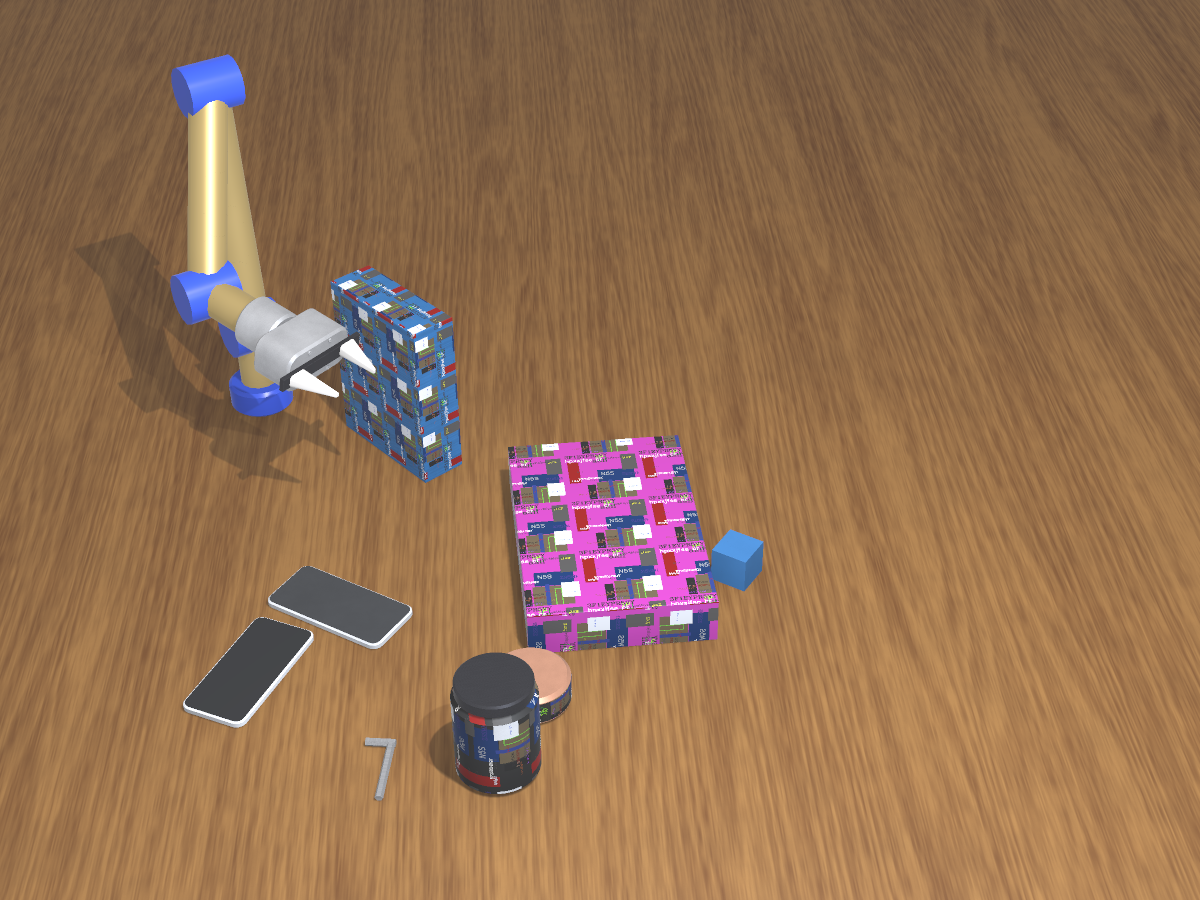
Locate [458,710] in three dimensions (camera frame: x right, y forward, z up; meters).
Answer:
(-0.134, 1.705, -0.246)

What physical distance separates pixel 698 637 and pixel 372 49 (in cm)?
162.5

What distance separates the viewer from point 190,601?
6.519 feet

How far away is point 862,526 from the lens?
208.3 centimetres

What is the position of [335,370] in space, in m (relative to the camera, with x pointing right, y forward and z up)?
(-0.346, 2.355, 0.104)

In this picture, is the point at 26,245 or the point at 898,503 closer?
the point at 898,503

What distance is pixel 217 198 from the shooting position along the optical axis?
2054 millimetres

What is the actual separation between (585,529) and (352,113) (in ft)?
4.036

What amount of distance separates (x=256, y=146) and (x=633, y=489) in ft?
3.740

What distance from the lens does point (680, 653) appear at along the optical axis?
1913mm

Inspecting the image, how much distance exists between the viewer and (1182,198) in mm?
2710

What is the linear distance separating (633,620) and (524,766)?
0.232 m

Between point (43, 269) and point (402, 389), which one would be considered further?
point (43, 269)

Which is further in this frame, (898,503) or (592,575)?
(898,503)

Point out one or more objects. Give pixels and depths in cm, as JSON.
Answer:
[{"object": "hex key", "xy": [385, 764], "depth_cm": 177.6}, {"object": "box", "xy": [610, 545], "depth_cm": 197.3}]

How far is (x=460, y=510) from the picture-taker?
2114 millimetres

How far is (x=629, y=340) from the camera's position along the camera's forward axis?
2407mm

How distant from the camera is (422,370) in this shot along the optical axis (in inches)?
81.39
